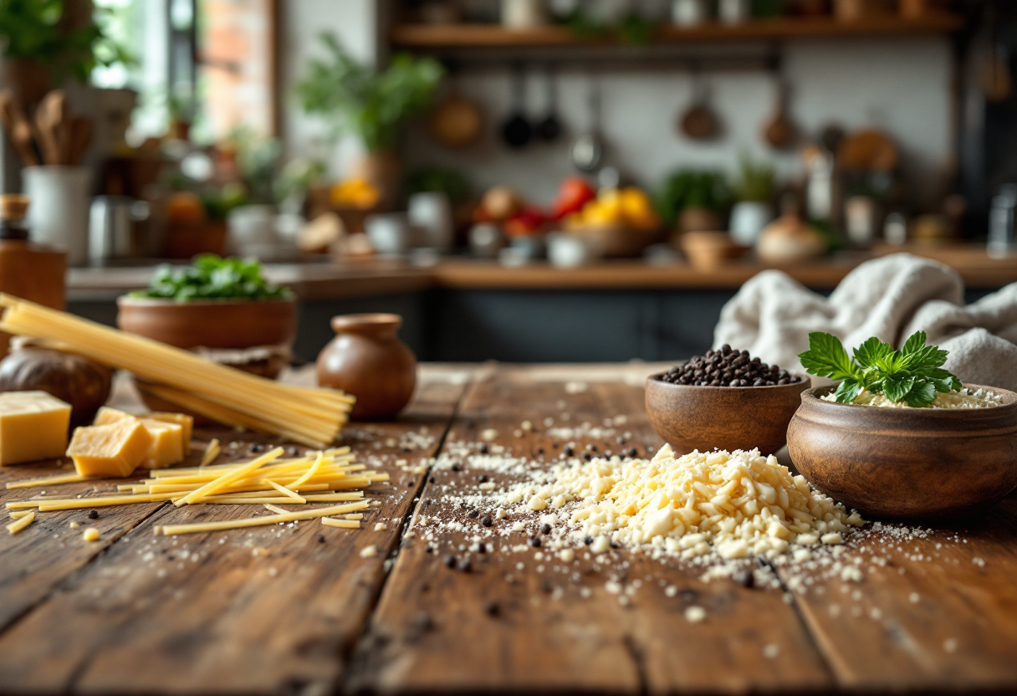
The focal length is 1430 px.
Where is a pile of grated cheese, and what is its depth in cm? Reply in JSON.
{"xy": [687, 503], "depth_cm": 79.0}
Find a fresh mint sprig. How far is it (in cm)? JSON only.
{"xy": [881, 370], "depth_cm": 82.2}
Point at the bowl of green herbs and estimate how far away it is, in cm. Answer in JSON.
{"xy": [215, 311], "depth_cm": 115.2}
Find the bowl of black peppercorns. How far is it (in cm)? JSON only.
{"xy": [723, 402], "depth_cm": 89.5}
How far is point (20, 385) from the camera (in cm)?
101.1
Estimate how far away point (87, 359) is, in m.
1.053
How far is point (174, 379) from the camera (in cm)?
104.2
